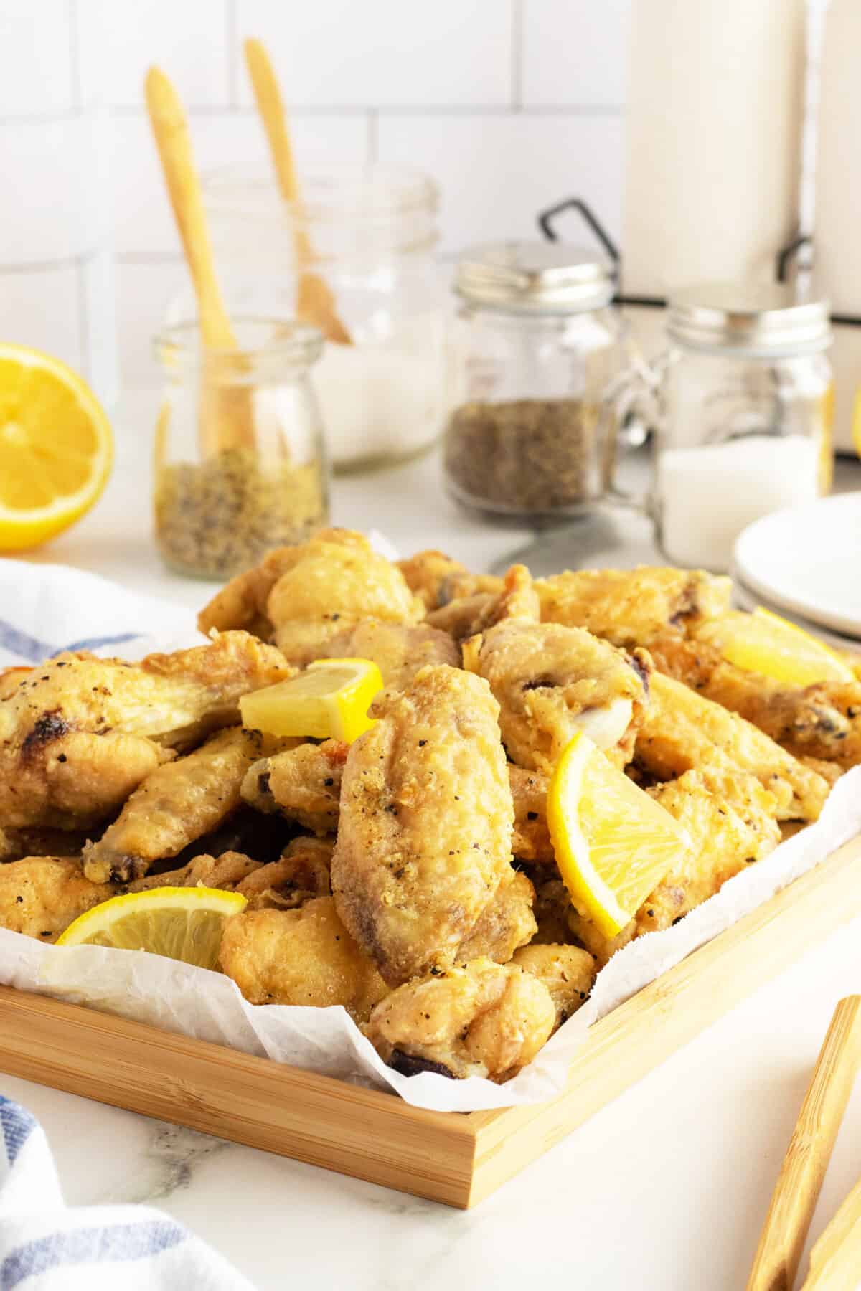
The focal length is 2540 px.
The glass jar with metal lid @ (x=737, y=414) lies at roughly 80.8 centimeters from the camera.
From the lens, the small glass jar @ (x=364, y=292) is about 87.4 centimeters away.
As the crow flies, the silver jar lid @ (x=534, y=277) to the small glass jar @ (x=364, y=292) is 8.4 centimeters.
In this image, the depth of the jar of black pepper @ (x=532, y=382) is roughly 83.7 centimeters.
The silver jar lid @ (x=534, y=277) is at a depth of 81.1 centimeters.
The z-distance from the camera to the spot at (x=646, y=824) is 53.5 centimeters.
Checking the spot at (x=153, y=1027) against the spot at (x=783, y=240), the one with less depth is the spot at (x=153, y=1027).
